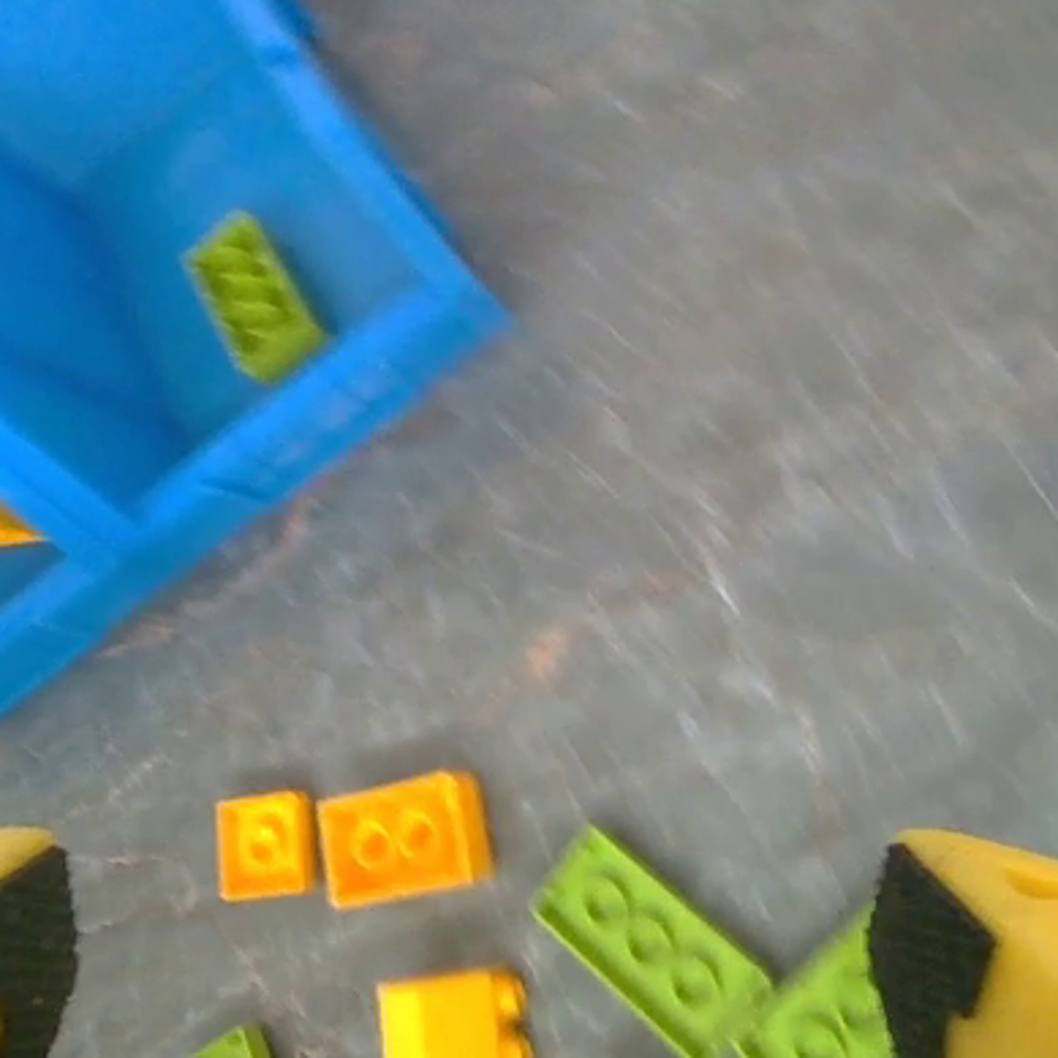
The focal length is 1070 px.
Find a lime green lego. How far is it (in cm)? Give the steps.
Position in the image: (267, 325)
Edges: (216, 320), (289, 277)
Size in the image = √((289 - 216)² + (320 - 277)²) = 85 px
Actual size ≈ 3.4 cm
Depth = focal length · actual size / size in the image = 1070 · 3.4 / 85 = 42.8 cm
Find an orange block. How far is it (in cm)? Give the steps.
Position in the image: (412, 839)
Edges: (324, 854), (481, 823)
Size in the image = √((481 - 324)² + (854 - 823)²) = 160 px
Actual size ≈ 5.2 cm
Depth = focal length · actual size / size in the image = 1070 · 5.2 / 160 = 34.8 cm
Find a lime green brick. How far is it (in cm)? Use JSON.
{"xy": [817, 1043], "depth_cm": 27.7}
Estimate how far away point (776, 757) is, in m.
0.309
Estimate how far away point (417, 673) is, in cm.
36.4
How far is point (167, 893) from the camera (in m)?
0.382
